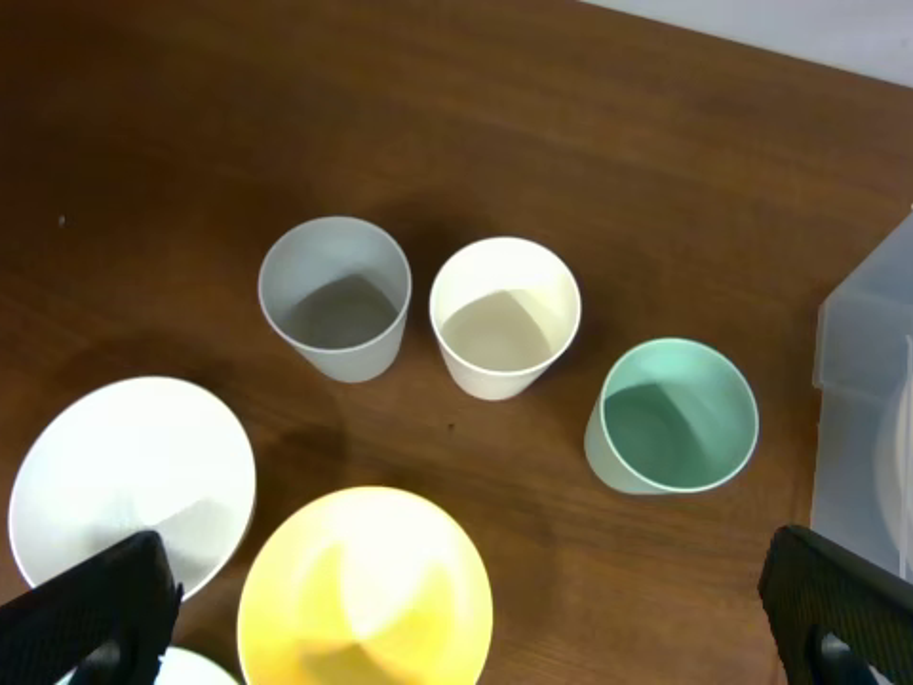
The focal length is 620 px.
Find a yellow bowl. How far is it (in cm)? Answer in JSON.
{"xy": [366, 596], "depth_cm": 33.4}
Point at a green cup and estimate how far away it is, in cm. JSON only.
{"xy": [674, 425], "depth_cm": 36.9}
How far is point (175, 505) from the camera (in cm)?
34.7
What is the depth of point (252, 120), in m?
0.453
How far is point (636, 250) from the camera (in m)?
0.429
